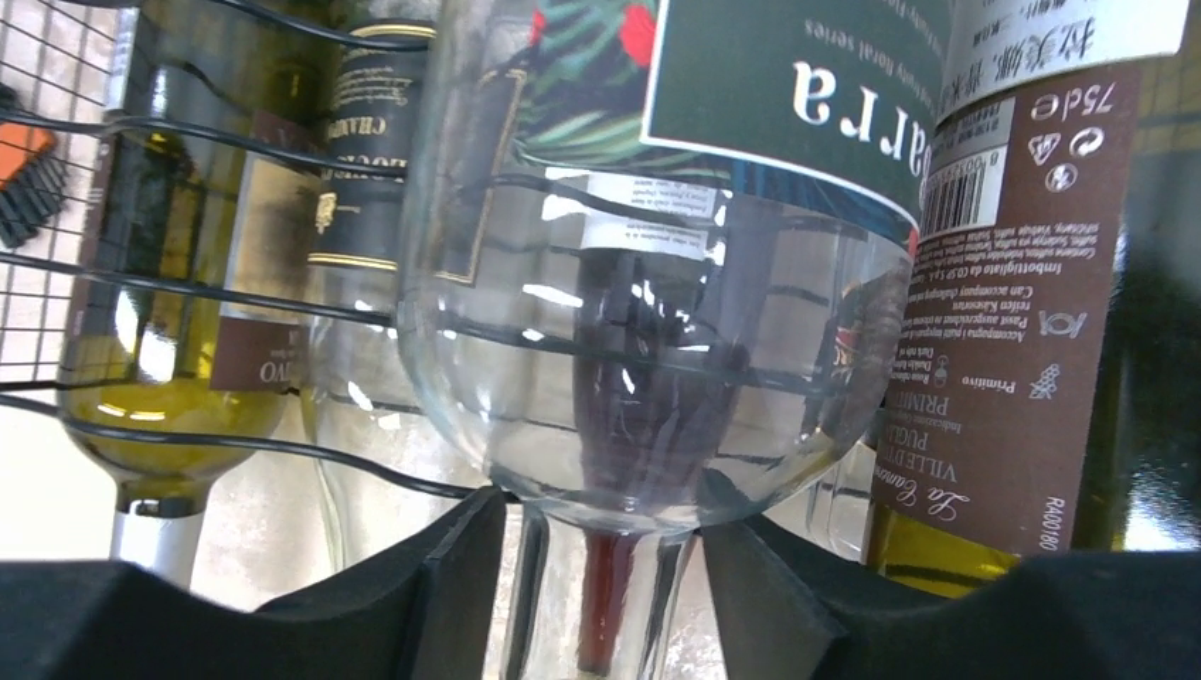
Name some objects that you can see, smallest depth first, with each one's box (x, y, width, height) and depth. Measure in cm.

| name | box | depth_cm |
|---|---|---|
| dark red wine bottle | [574, 200, 206, 474] | 7.9 |
| orange and black object | [0, 85, 67, 163] | 29.0 |
| black wire rack | [0, 0, 474, 499] | 29.6 |

